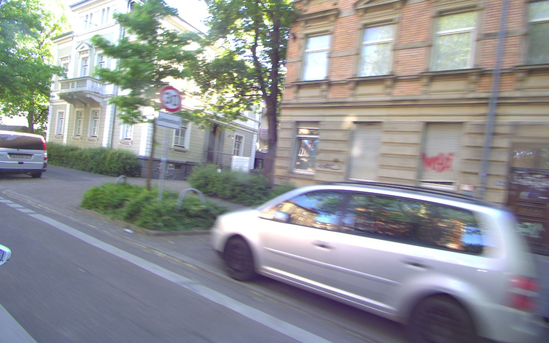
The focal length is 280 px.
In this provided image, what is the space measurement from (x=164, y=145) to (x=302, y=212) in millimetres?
16006

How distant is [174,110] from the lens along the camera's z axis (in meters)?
6.53

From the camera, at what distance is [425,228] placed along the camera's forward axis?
3.07 m

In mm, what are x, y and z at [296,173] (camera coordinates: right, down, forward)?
(873, -230, 11772)

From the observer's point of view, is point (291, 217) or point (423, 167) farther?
point (423, 167)

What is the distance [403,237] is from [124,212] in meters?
6.06

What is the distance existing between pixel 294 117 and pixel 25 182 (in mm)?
10893

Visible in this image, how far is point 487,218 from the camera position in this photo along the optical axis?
9.23 ft

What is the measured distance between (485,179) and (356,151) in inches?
156

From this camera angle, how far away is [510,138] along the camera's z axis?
8.00 m

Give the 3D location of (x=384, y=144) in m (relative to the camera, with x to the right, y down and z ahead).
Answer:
(3.77, -1.17, 9.77)

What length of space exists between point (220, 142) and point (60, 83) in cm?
1181

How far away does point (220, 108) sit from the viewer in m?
14.9

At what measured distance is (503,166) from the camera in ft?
26.3

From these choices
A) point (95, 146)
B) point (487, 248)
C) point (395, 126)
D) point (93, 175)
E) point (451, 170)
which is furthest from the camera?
point (95, 146)

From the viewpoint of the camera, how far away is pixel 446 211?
3.05m

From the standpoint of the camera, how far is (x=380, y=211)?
401 centimetres

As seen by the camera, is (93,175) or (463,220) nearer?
(463,220)

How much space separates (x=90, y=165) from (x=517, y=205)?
19.8m

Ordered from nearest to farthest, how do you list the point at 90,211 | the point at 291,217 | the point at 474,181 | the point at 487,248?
1. the point at 487,248
2. the point at 291,217
3. the point at 90,211
4. the point at 474,181

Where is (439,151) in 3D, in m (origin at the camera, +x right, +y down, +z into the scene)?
(5.26, -0.84, 9.10)

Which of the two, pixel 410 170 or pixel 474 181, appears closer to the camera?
pixel 474 181

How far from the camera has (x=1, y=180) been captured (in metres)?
11.1
